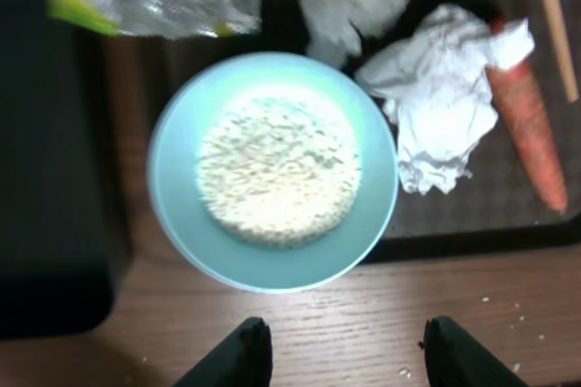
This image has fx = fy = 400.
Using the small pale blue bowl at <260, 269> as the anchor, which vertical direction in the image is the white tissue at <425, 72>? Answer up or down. Up
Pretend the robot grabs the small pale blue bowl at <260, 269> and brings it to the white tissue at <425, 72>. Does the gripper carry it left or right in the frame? Right
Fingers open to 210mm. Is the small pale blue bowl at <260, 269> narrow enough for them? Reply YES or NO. YES
